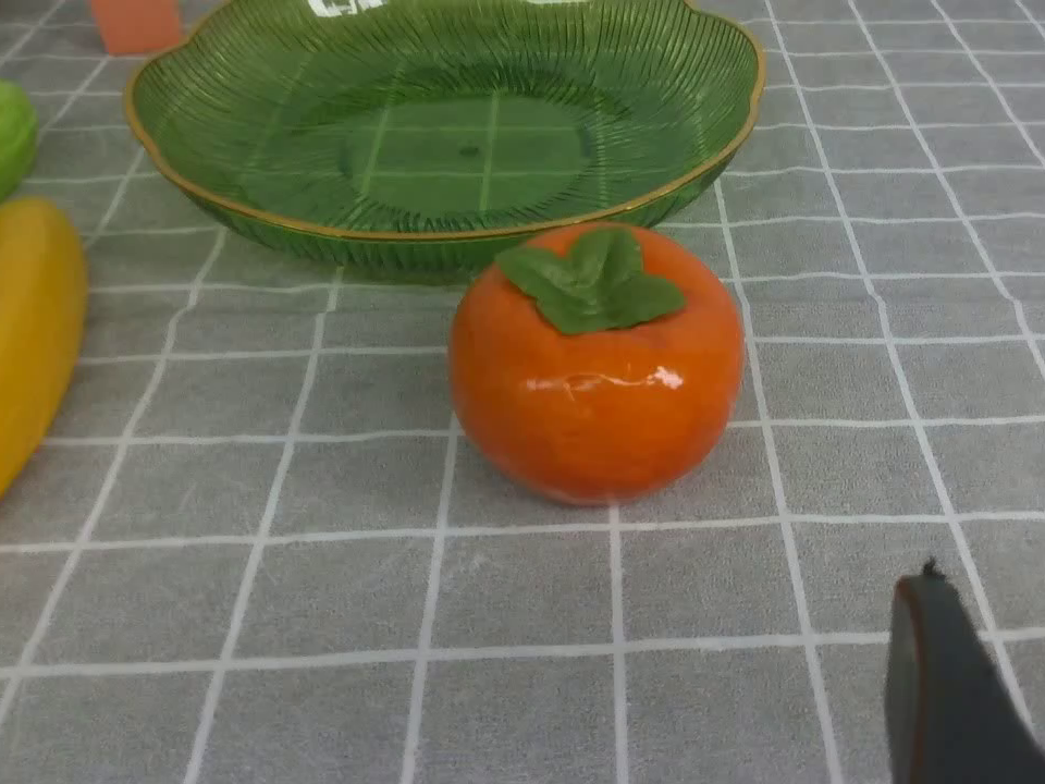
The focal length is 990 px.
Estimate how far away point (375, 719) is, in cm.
23.2
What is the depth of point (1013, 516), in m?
0.28
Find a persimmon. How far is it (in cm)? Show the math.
Position in the image: (593, 377)
Edges: (451, 378), (745, 349)
Size in the image = √((745 − 451)² + (378 − 349)²) = 295 px
Real size ≈ 7.8 cm
Depth = focal length × real size / size in the image = 990 × 7.8 / 295 = 26.2 cm
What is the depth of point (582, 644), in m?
0.25
